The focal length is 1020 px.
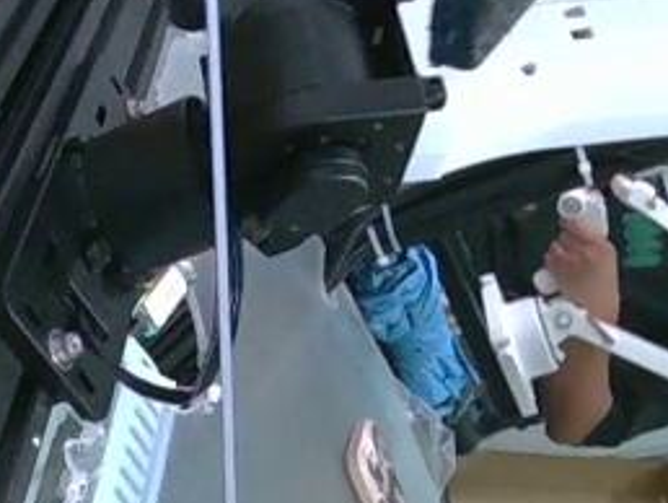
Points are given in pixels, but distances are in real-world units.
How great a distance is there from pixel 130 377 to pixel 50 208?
7.3 centimetres

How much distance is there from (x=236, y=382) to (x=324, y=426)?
0.13 m

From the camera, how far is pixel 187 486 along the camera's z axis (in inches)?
17.26

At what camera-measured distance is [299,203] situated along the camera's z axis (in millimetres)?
373

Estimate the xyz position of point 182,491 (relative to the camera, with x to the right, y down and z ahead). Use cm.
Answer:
(-6.6, 10.4, 43.1)

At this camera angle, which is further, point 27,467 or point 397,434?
point 397,434

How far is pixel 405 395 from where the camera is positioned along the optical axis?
890mm

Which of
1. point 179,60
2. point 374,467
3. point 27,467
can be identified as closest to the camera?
point 27,467

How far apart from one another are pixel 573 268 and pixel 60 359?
115.3 centimetres

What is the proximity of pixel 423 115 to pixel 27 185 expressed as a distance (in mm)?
158

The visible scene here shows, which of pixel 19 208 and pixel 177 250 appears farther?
pixel 177 250

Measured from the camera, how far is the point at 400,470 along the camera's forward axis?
2.584 ft

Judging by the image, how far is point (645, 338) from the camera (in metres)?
1.46

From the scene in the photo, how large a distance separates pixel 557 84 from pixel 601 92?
0.02 meters

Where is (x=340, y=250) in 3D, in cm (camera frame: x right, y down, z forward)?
(0.3, 0.0, 77.1)

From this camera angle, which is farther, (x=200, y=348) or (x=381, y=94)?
(x=200, y=348)

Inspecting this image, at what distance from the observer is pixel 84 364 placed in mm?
374

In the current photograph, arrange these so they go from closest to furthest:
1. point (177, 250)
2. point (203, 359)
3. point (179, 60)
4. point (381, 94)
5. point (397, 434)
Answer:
1. point (381, 94)
2. point (177, 250)
3. point (203, 359)
4. point (179, 60)
5. point (397, 434)

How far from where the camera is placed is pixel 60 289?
14.79 inches

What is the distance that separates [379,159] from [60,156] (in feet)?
0.44

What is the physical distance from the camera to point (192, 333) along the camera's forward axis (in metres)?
0.49

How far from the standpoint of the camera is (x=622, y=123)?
1.341ft

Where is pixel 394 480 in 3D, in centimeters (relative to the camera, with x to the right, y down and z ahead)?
(4.2, 16.4, 72.3)
